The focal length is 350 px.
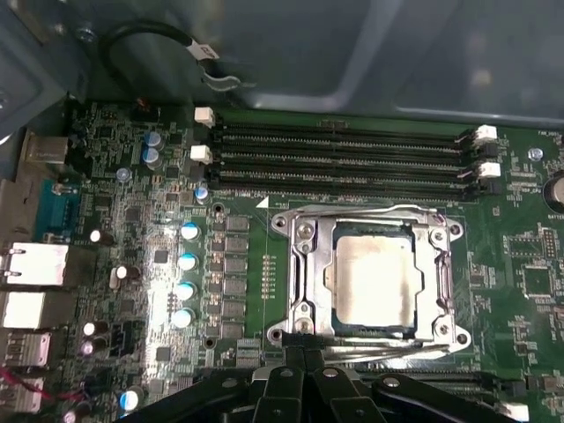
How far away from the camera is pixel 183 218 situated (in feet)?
0.594

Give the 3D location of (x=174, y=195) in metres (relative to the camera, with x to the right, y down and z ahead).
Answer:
(-0.056, -0.011, 0.183)

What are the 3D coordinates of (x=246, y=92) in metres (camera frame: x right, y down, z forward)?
(-0.018, -0.067, 0.188)

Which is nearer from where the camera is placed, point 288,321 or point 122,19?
point 122,19

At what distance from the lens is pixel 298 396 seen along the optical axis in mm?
96

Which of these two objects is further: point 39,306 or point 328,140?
point 328,140

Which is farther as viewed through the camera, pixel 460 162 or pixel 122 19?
pixel 460 162

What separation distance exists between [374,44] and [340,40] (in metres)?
0.014

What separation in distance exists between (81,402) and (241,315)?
8.0 centimetres

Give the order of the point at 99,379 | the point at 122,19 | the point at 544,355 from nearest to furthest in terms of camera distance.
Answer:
the point at 122,19 < the point at 99,379 < the point at 544,355

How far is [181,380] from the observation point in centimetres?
16.5

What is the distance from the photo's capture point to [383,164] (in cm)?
19.3

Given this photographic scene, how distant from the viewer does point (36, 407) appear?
14.6cm

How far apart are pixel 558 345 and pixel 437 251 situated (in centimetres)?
8.1

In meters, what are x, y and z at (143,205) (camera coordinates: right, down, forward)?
(-0.071, -0.006, 0.181)

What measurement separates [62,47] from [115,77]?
1.07 inches

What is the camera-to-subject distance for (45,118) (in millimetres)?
168

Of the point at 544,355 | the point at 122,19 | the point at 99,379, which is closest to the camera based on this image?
the point at 122,19

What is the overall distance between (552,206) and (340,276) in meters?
0.132

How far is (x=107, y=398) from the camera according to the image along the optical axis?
161 millimetres

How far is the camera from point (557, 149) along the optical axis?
8.07 inches

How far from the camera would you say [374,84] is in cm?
17.2

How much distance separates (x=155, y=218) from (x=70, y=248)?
43 mm
